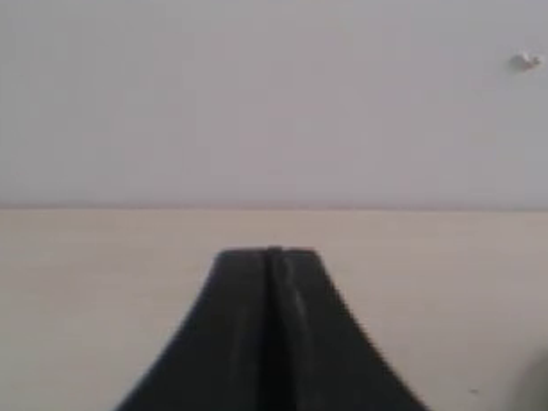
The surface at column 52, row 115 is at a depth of 25.9 inches.
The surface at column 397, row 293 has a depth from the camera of 23.1 inches.
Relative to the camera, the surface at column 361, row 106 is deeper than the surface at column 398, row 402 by 22.3 inches.
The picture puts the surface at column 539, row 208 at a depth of 27.2 inches.
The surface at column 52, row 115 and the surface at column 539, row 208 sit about 15.0 inches from each other.
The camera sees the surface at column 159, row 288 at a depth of 23.4 inches.
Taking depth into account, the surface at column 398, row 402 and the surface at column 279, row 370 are 0.7 inches apart.
